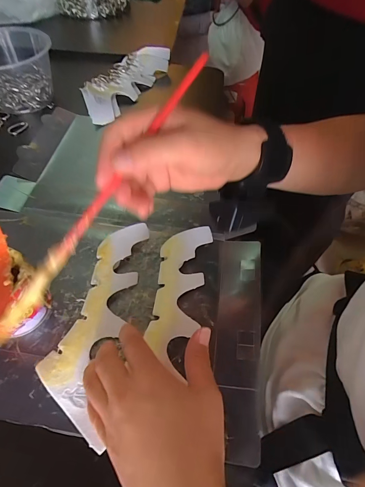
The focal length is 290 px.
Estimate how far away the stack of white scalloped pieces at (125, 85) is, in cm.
53.1
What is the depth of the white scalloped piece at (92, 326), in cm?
30.1
